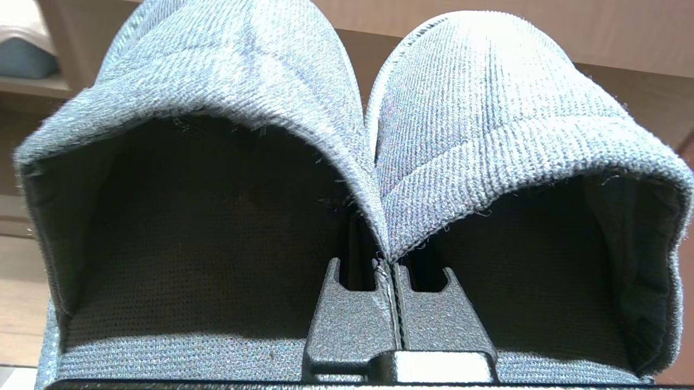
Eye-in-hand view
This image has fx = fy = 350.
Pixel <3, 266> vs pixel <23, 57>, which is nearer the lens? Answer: pixel <23, 57>
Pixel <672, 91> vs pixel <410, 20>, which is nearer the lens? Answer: pixel <410, 20>
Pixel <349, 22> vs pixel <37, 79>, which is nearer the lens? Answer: pixel <349, 22>
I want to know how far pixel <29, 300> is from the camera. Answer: 75.3 cm
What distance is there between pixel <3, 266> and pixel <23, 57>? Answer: 49.6 cm
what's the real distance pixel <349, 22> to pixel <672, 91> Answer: 66.7 cm
